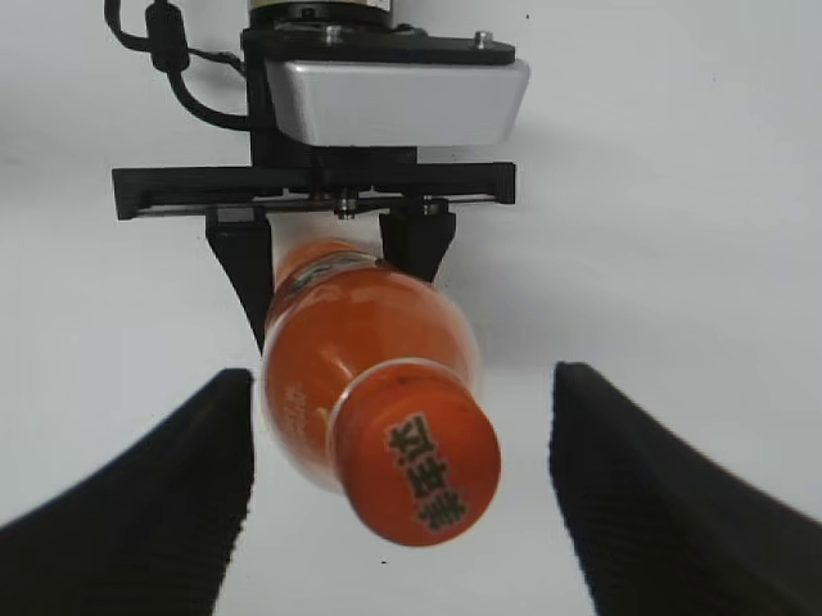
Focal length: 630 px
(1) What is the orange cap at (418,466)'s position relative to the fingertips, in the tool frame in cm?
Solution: Right by 0.1cm, down by 0.1cm and back by 1.4cm.
